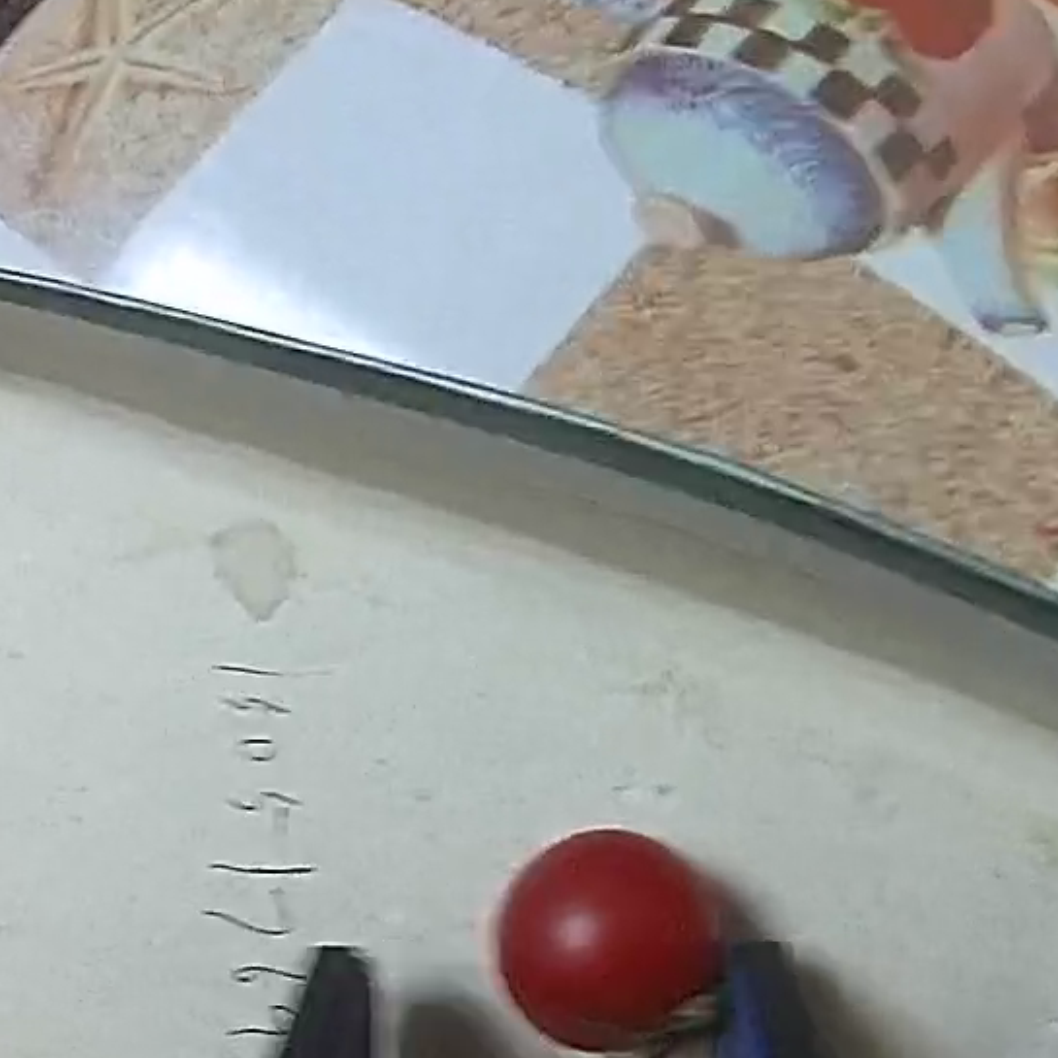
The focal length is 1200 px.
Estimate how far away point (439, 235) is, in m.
0.154
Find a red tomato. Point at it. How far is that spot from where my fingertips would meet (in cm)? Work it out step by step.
Where the fingertips would meet: pixel (552, 1012), depth ~ 12.9 cm
Red tomato: pixel (608, 948), depth ~ 11.2 cm
Forward = object depth - fingertip depth = 11.2 - 12.9 = -1.7 cm
Right of the fingertips ~ 0.5 cm
Down from the fingertips ~ -1.1 cm
Distance = sqrt(forward**2 + right**2 + down**2) = sqrt((-1.7)**2 + 0.5**2 + (-1.1)**2) = 2.1 cm
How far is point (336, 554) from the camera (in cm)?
14.5
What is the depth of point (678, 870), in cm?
11.8
